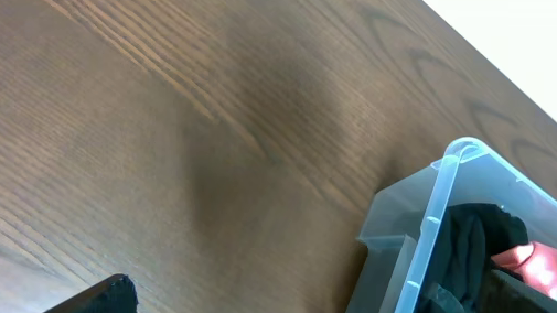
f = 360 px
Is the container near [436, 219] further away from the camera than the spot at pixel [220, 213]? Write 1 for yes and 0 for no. 0
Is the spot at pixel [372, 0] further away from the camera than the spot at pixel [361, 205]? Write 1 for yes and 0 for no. 1
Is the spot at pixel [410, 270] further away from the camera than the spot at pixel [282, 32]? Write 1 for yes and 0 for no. 0
